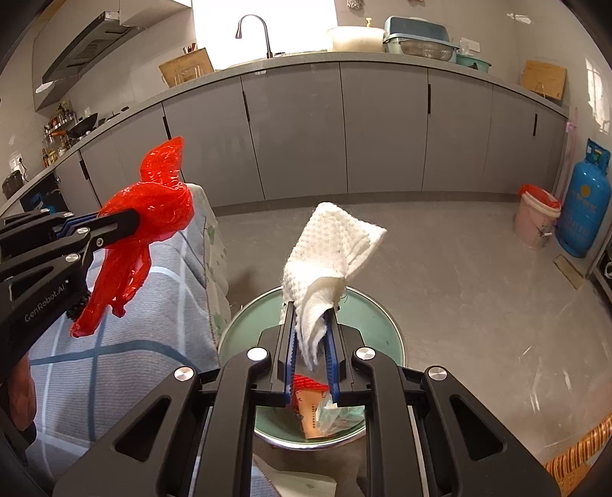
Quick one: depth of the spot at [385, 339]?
0.275 m
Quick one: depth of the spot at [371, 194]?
1.173 m
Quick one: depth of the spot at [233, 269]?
0.960 m
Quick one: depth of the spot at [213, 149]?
1.024 m
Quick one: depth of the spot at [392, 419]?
0.045 m
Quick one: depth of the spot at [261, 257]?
0.999 m
